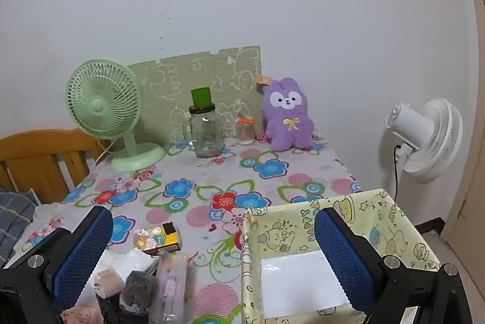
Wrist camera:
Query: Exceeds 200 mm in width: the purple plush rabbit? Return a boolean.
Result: False
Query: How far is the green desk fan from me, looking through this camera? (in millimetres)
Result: 545 mm
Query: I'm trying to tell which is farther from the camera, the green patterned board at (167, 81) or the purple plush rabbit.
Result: The green patterned board
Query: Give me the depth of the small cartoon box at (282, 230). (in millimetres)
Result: 284 mm
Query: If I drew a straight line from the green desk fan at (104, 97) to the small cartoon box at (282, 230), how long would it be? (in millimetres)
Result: 488 mm
